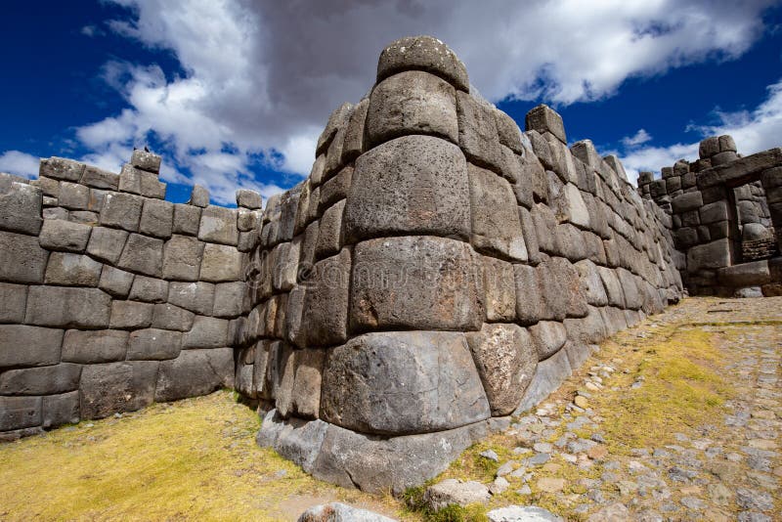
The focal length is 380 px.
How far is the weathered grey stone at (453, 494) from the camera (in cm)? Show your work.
Edges: (423, 497), (489, 490)
True size ~ 35.4 cm
Size in pixels = sqrt((489 - 423)**2 + (497 - 490)**2) = 66 px
Depth = focal length * true size / size in pixels = 380 * 35.4 / 66 = 203.8 cm
